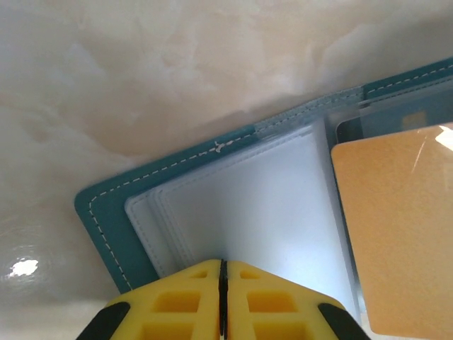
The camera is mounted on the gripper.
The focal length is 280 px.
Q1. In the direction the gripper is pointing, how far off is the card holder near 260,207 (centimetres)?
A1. 1 centimetre along the approach axis.

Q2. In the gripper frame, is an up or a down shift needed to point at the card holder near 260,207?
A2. Go up.

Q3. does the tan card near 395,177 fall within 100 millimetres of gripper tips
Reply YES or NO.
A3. YES

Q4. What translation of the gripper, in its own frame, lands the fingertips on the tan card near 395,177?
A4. Shift 54 millimetres right, 32 millimetres up and 9 millimetres forward.

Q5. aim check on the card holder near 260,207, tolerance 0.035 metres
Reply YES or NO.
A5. YES

